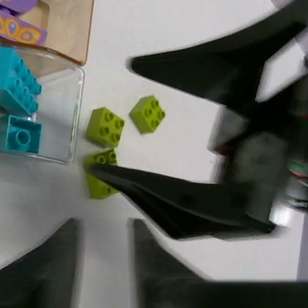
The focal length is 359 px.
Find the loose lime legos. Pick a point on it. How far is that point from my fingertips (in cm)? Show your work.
Where the fingertips would meet: at (105, 225), depth ≈ 14.9 cm
Loose lime legos: at (105, 127), depth ≈ 36.4 cm
Forward = object depth - fingertip depth = 36.4 - 14.9 = 21.5 cm
Right of the fingertips ≈ -0.8 cm
Down from the fingertips ≈ -7.6 cm
Distance = √(forward² + right² + down²) = √(21.5² + (-0.8)² + (-7.6)²) = 22.8 cm
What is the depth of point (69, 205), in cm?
36.3
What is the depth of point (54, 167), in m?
0.35
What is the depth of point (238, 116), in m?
0.24
